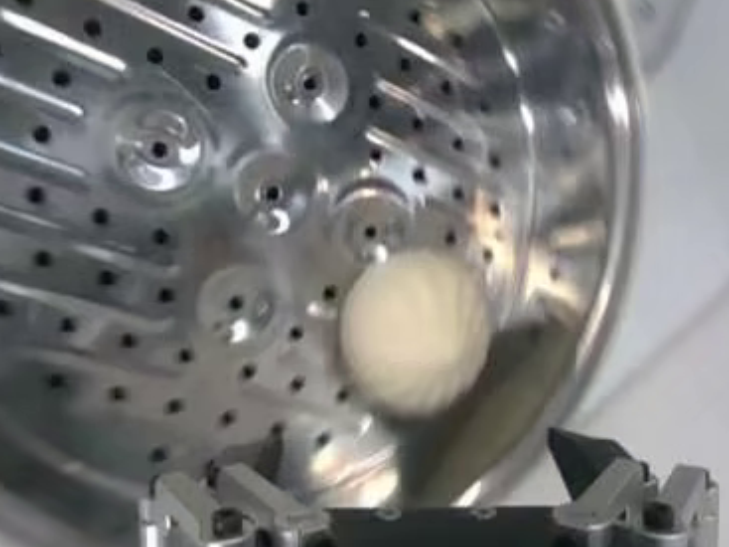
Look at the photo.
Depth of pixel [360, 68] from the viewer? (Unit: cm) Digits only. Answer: 30.8
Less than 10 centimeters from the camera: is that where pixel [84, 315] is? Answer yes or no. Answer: no
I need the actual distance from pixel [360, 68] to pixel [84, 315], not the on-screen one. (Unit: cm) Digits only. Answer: 16.3
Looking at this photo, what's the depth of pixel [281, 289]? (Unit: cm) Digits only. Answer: 30.2
